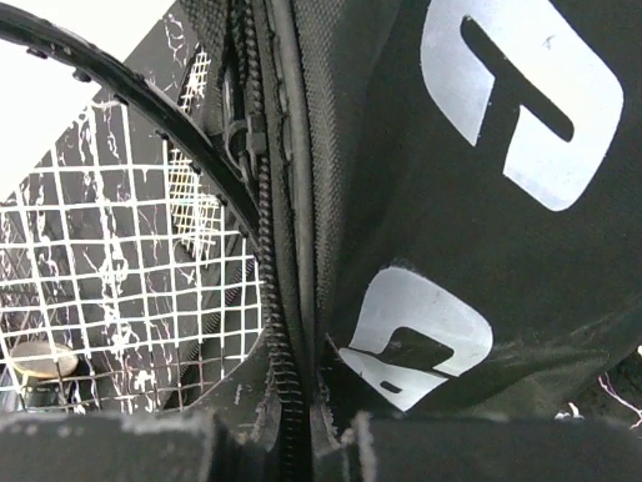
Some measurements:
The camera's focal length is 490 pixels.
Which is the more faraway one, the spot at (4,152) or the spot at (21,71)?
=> spot at (4,152)
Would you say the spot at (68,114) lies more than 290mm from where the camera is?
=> Yep
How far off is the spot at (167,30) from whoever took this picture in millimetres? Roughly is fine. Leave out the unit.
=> 464
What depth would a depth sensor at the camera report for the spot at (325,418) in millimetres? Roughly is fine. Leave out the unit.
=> 78
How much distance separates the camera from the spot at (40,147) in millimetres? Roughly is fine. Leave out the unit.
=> 600
